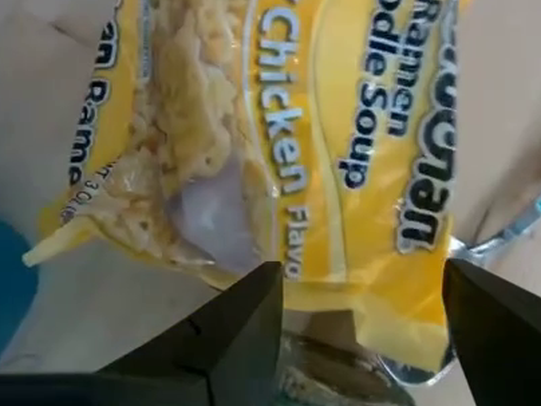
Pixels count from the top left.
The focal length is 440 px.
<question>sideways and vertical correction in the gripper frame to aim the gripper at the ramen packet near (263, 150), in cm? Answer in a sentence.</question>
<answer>The sideways and vertical offset from the gripper's axis to the ramen packet near (263, 150) is 2.8 centimeters to the left and 3.1 centimeters up.</answer>
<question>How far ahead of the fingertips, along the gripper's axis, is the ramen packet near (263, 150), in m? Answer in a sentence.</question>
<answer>Only counting the approach direction, the ramen packet near (263, 150) is forward of the fingertip plane by 0.013 meters.</answer>
